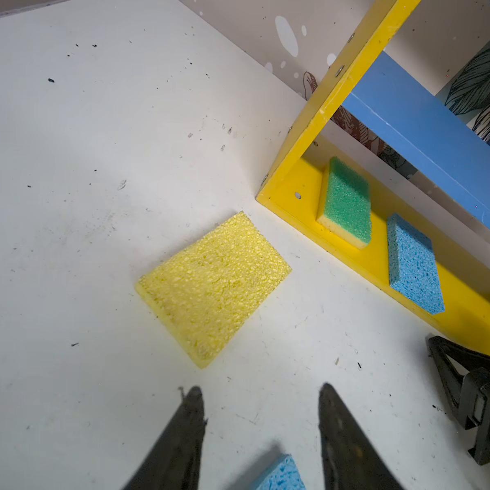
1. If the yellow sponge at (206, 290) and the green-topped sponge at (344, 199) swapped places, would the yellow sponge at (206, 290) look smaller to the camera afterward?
Yes.
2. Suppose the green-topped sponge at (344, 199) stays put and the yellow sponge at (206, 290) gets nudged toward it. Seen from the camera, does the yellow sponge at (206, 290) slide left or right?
Right.
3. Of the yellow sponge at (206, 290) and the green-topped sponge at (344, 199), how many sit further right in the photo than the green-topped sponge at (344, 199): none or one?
None.
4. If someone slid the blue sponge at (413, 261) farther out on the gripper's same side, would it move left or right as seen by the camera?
Right.
